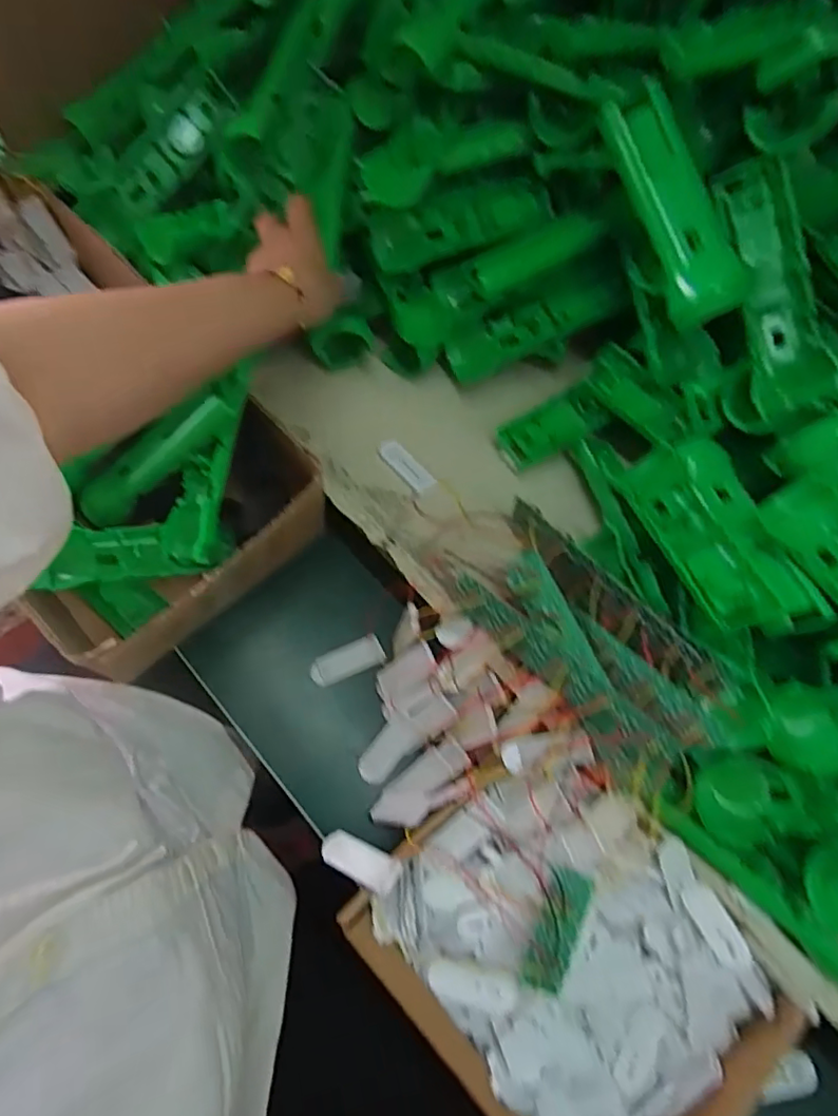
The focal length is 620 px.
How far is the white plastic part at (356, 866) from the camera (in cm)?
39.0
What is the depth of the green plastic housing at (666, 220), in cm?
41.8
